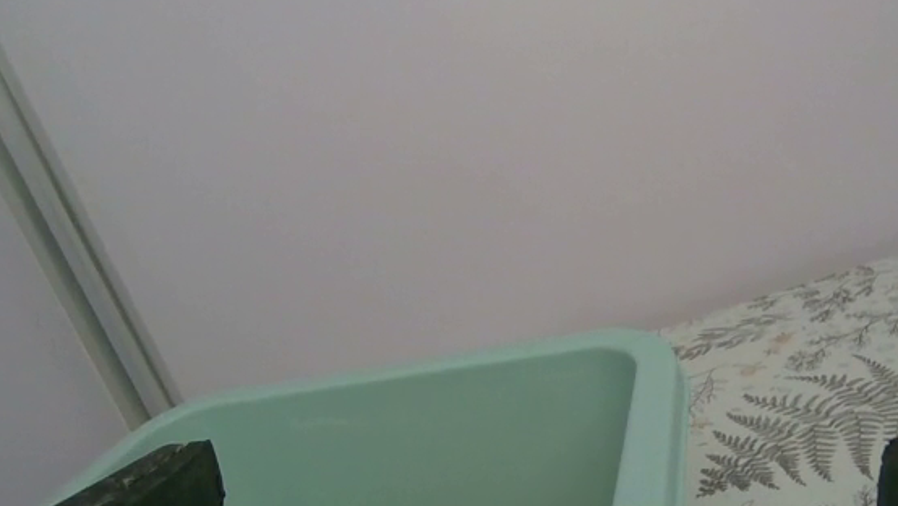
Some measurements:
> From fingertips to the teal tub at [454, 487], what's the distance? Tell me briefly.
I estimate 19.1 centimetres.
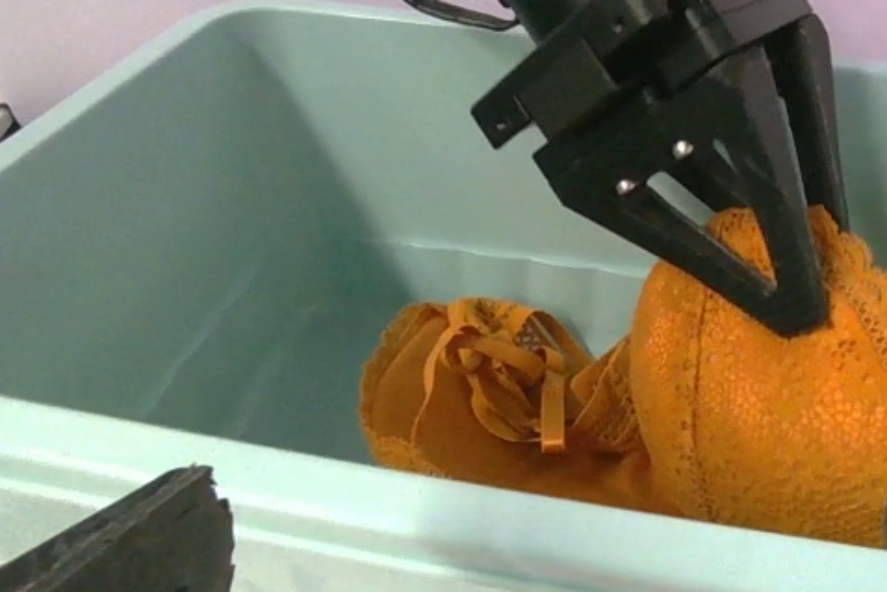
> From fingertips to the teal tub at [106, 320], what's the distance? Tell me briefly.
I estimate 21.4 centimetres.
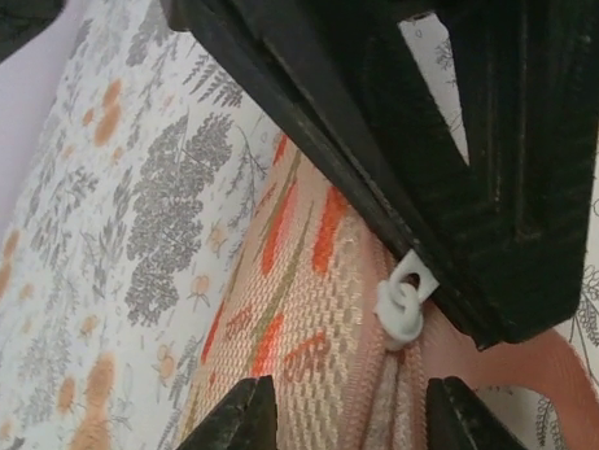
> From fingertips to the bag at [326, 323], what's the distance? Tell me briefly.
I estimate 1.5 centimetres.
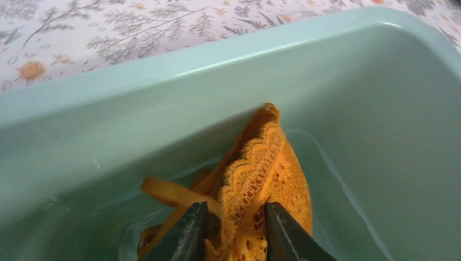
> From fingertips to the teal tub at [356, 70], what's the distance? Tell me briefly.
I estimate 10.3 centimetres.
